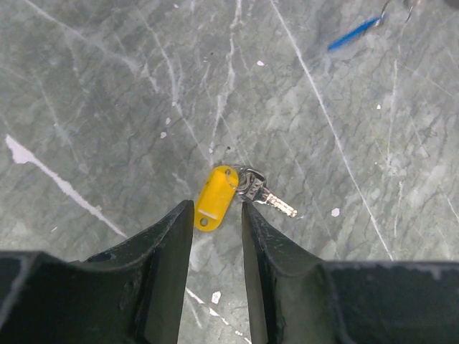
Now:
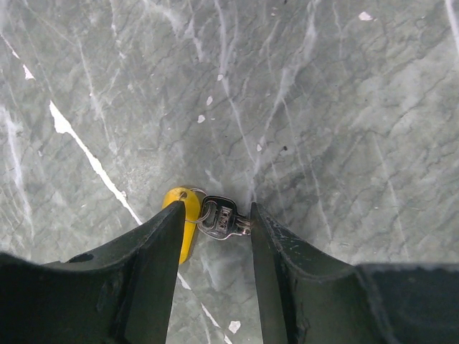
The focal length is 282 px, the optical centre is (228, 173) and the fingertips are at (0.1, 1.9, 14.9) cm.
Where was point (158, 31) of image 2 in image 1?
[118, 72]
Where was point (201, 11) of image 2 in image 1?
[152, 58]
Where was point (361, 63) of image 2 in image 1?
[264, 90]
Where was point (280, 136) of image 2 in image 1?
[224, 140]
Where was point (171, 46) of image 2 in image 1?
[130, 83]
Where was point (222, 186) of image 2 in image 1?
[187, 183]
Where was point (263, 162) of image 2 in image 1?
[215, 160]
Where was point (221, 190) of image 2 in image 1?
[187, 186]
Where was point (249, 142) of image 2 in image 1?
[202, 147]
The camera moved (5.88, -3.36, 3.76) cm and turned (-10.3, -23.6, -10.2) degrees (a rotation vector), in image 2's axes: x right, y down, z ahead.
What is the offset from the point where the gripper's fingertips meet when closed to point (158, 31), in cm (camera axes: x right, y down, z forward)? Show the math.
Match in image 1: (118, 72)
Lens distortion: small
Corrected for the turn = (118, 72) rotated by (10.3, 23.6, 10.2) degrees = (259, 10)
Shift in x = 259 - 158 = 101 px
Pixels from centre = 259 - 228 = 31 px
Depth = (focal length · move right - pixels from centre · move ahead) / shift = (282 · 5.88 - 31 · 3.76) / 101 = (1658.16 - 116.56) / 101 = 1541.6 / 101 = 15.3 cm
Right of the camera = (x - centre x) · depth / focal length = (158 - 228) · 15.3 / 282 = -3.8 cm
Down from the camera = (y - centre y) · depth / focal length = (31 - 173) · 15.3 / 282 = -7.7 cm
From the fingertips = (right, down, depth) - fingertips = (-3.8, -7.7, 15.3) - (0.1, 1.9, 14.9) = (-3.9, -9.6, 0.4) cm
Would closing now pinch that exact spot? no
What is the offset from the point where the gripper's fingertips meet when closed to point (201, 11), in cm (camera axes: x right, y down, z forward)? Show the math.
Match in image 1: (152, 58)
Lens distortion: small
Corrected for the turn = (152, 58) rotated by (10.3, 23.6, 10.2) degrees = (297, -8)
Shift in x = 297 - 201 = 96 px
Pixels from centre = 297 - 228 = 69 px
Depth = (focal length · move right - pixels from centre · move ahead) / shift = (282 · 5.88 - 69 · 3.76) / 96 = (1658.16 - 259.44) / 96 = 1398.72 / 96 = 14.6 cm
Right of the camera = (x - centre x) · depth / focal length = (201 - 228) · 14.6 / 282 = -1.4 cm
Down from the camera = (y - centre y) · depth / focal length = (11 - 173) · 14.6 / 282 = -8.4 cm
From the fingertips = (right, down, depth) - fingertips = (-1.4, -8.4, 14.6) - (0.1, 1.9, 14.9) = (-1.5, -10.3, -0.3) cm
Would closing now pinch that exact spot? no
